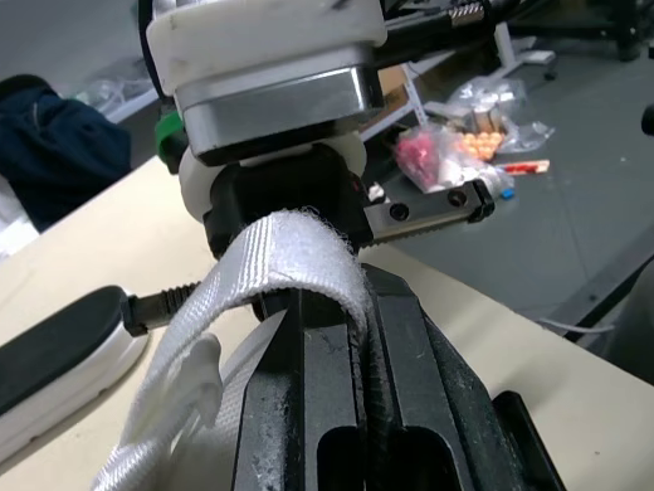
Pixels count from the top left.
(1) Locate a strap with one point.
Solution: (274, 248)
(2) The spot at (60, 443) is less than 420 mm from camera, true? True or false?
Solution: True.
(3) Who is nearer to the camera, the spot at (286, 110) or the tape measure at pixel (507, 50)?
Solution: Can't see any tape measure.
